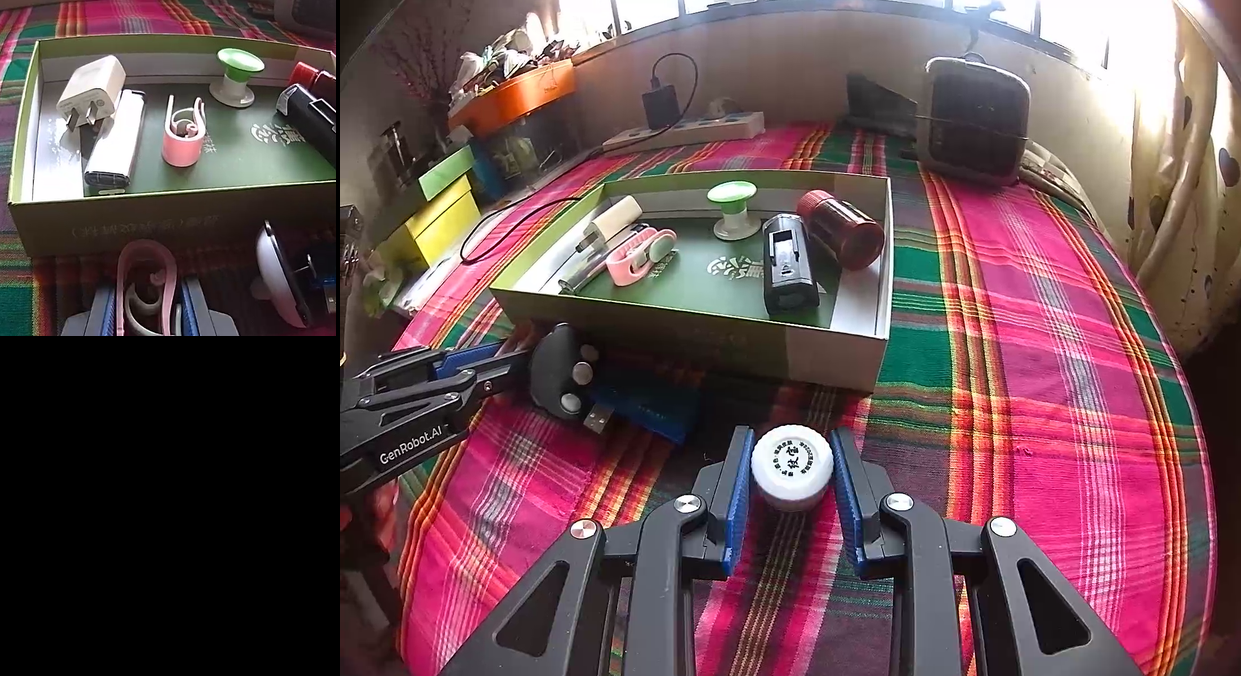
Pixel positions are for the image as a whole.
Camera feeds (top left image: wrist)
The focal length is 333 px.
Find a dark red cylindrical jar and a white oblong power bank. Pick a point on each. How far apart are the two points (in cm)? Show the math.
Dark red cylindrical jar: pixel (329, 89), depth ≈ 20.8 cm
White oblong power bank: pixel (117, 143), depth ≈ 17.1 cm
Gap in the image plane ≈ 16.0 cm
Depth gap = 20.8 − 17.1 = 3.7 cm
Distance = √(gap in the image plane² + depth gap²) = √(16.0² + 3.7²) = 16.4 cm
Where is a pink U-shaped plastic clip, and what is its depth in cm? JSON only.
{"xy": [146, 293], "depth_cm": 12.8}
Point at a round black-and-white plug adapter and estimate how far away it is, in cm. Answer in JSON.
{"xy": [278, 282], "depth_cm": 10.9}
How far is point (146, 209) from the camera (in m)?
0.12
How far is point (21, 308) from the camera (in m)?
0.12
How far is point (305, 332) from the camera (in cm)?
12.5
